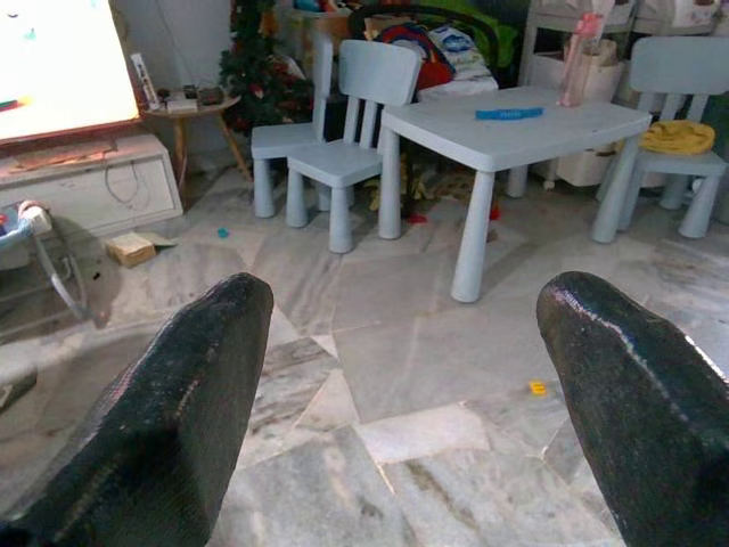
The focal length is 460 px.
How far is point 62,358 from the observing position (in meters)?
1.189

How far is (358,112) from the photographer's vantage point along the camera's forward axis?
1.682m

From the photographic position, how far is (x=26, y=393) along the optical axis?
1093 mm

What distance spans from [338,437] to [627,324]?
996 mm

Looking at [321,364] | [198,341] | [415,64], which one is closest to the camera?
[198,341]

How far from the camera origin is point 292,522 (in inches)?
33.50

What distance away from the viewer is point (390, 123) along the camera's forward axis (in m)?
1.460

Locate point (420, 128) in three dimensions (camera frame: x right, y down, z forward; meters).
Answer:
(0.164, -0.399, 1.339)

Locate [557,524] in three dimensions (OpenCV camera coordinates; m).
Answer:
(0.355, 0.471, 0.850)

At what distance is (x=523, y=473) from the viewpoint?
0.931 meters

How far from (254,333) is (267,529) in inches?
35.24

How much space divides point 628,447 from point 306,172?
1.567m

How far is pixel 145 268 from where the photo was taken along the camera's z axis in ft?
5.016

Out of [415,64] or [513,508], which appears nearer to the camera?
[513,508]

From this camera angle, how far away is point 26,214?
1193 millimetres

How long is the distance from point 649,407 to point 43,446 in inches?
47.59

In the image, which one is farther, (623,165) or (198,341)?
(623,165)

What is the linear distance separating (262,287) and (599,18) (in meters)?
1.699

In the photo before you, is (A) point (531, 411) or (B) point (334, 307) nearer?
(A) point (531, 411)

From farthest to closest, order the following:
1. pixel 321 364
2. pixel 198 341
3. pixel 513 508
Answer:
pixel 321 364, pixel 513 508, pixel 198 341

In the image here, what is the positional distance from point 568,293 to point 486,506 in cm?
92.5

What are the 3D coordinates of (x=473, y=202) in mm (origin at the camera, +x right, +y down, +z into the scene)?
(290, -172, 1235)

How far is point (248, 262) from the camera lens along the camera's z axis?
155.4cm
